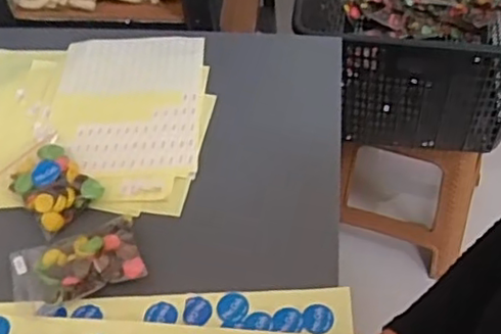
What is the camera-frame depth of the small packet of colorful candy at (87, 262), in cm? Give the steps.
Opposite edges: (12, 287), (137, 245)
Physical span parallel to the image plane: about 12.1 cm
Apparent span = sqrt((137 - 12)^2 + (287 - 245)^2) = 132 px
Focal length: about 650 px
Distance from the camera = focal length * physical span / apparent span = 650 * 12.1 / 132 = 59.6 cm
